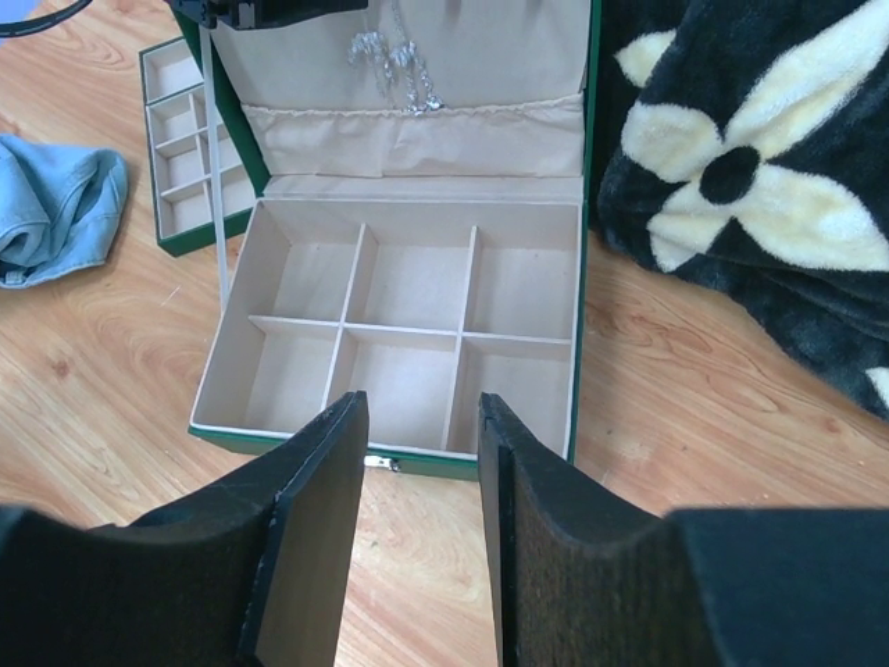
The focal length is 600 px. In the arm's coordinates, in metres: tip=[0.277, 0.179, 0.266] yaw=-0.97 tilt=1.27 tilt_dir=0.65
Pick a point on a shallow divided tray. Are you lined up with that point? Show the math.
Shallow divided tray: pixel (406, 299)
Where the gripper would land if lowered straight down: (499, 514)
Offset right in the image ≈ -0.061 m
Offset up in the image ≈ 0.148 m
Image right, in the arm's axes = (cos(yaw), sin(yaw)) = (cos(-0.97), sin(-0.97)) = (0.565, -0.825)
Image up, in the arm's axes = (-sin(yaw), cos(yaw)) = (0.825, 0.565)
Move = offset right × image right + offset up × image up = -0.061 × (0.565, -0.825) + 0.148 × (0.825, 0.565) = (0.088, 0.134) m
Goal = tip + move = (0.277, 0.179) + (0.088, 0.134) = (0.365, 0.313) m
Distance to move = √(0.088² + 0.134²) = 0.160 m
Lined up (within 0.02 m)? 0.160 ≥ 0.02, so no
